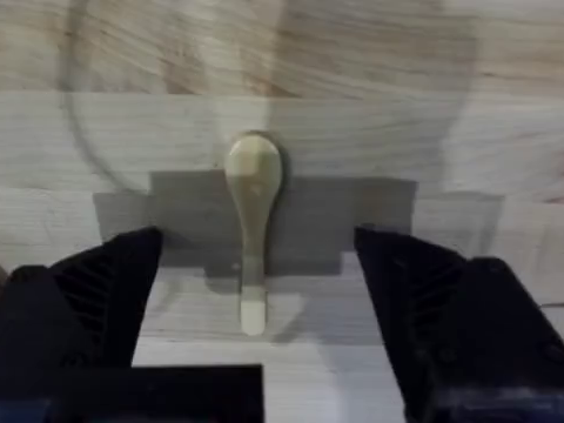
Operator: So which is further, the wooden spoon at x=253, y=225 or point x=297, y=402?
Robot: It would be point x=297, y=402.
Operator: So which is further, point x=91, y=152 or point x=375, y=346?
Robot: It would be point x=375, y=346.
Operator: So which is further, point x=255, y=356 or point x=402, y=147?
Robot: It would be point x=255, y=356.
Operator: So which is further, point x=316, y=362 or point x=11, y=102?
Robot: It would be point x=316, y=362.
